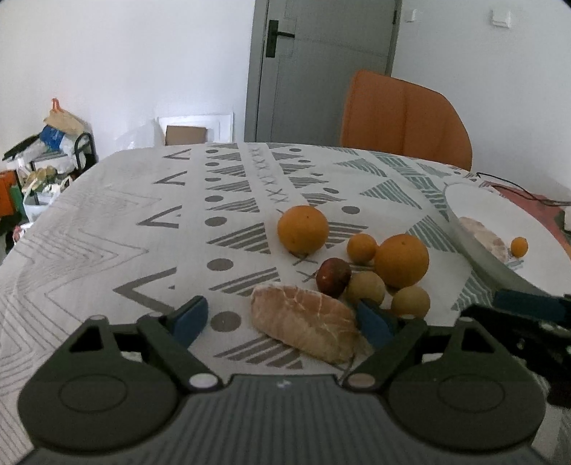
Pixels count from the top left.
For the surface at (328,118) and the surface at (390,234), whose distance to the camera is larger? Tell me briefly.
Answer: I'd go with the surface at (328,118).
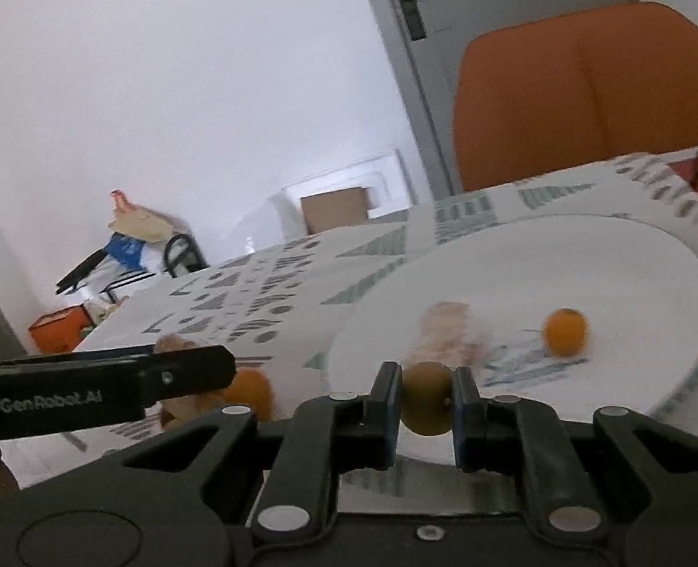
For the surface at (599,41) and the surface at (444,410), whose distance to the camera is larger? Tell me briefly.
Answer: I'd go with the surface at (599,41).
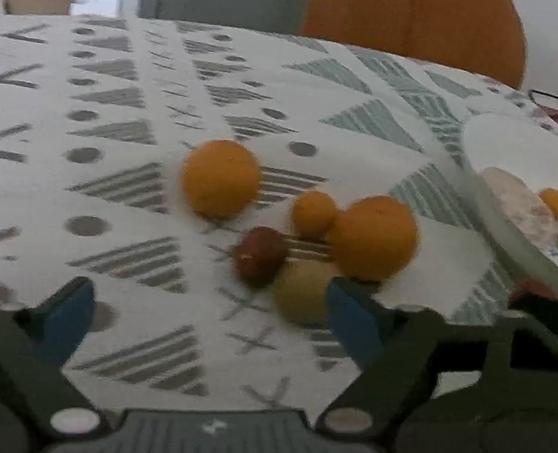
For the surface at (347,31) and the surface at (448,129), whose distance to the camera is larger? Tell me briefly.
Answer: I'd go with the surface at (347,31).
